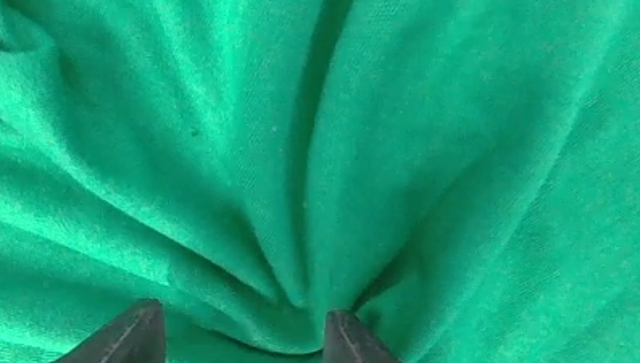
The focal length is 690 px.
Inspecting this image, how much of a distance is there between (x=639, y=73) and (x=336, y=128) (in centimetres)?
5.7

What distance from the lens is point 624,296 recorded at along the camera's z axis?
0.508ft

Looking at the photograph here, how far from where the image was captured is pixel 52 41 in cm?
13.7

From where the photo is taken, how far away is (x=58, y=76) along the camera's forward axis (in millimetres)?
136

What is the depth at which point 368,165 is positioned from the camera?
0.143 meters

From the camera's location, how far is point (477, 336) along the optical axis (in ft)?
0.524

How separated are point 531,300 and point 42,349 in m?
0.115

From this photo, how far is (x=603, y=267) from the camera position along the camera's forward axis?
15.2cm

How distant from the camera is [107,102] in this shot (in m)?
0.143

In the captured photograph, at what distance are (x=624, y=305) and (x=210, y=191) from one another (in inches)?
3.72

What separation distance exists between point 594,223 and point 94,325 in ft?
0.377

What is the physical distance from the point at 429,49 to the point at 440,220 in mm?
34

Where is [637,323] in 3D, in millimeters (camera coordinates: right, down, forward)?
(70, 32, 157)

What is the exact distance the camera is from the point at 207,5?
0.136 meters

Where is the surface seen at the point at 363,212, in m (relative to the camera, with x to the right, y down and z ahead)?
(0.009, 0.007, 0.145)

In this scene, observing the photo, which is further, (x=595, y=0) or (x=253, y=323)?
(x=253, y=323)

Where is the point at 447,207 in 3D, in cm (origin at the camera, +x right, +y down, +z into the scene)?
(2.6, 0.5, 14.3)

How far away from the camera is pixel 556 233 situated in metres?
0.150

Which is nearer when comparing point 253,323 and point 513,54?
point 513,54

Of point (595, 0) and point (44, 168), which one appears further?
point (44, 168)

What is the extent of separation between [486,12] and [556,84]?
1.9 cm
